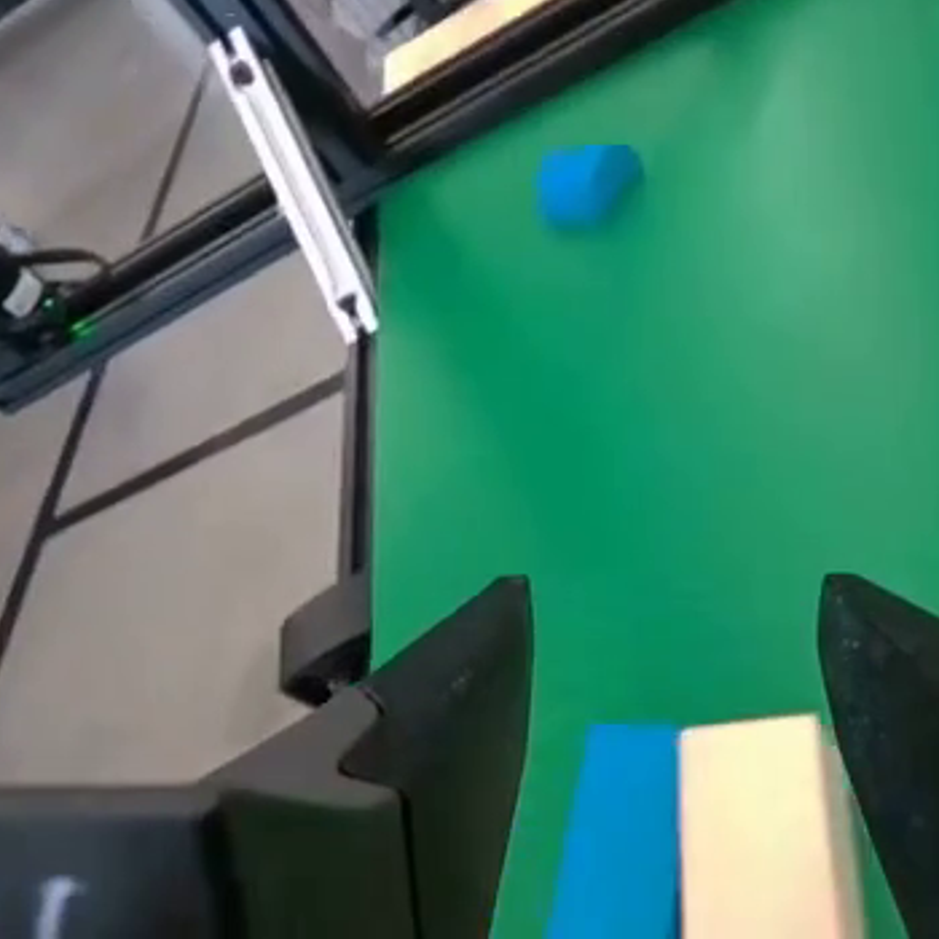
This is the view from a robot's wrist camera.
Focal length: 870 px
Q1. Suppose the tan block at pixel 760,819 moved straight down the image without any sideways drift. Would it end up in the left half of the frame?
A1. no

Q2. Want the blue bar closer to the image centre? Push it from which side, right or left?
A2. right

